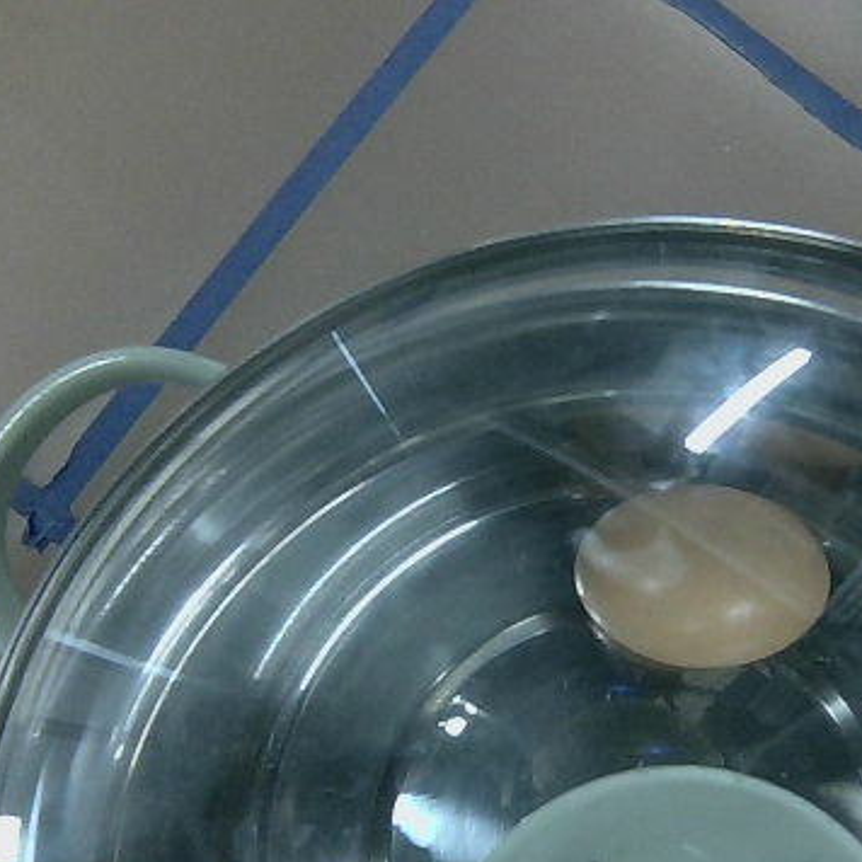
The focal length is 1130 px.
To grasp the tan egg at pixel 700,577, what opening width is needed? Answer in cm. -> 6.0 centimetres.
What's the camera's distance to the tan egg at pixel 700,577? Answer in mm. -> 262 millimetres.
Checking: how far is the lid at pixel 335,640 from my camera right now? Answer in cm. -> 25.6 centimetres.
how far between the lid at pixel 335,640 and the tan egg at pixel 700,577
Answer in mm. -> 85 millimetres.
